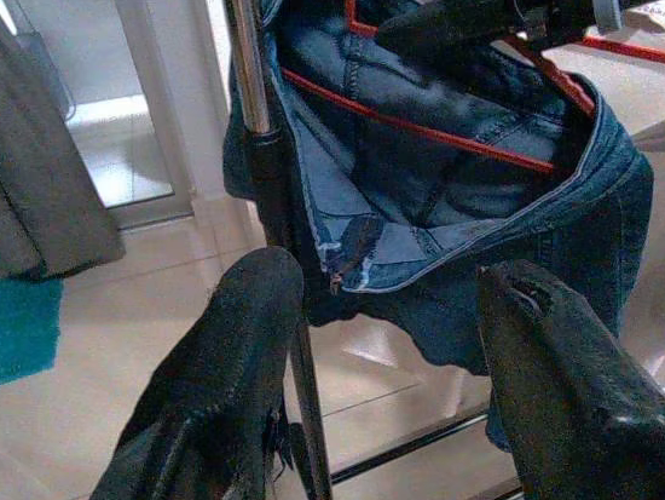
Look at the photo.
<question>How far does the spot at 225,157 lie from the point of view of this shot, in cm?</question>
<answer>36.0 cm.</answer>
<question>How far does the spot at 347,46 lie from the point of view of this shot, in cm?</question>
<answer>32.7 cm.</answer>
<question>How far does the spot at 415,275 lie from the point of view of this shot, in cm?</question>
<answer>31.4 cm.</answer>
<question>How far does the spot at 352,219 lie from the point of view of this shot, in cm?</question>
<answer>36.3 cm.</answer>
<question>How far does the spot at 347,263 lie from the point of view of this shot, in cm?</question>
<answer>33.5 cm.</answer>
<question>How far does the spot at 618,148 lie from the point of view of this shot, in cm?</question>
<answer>27.0 cm.</answer>
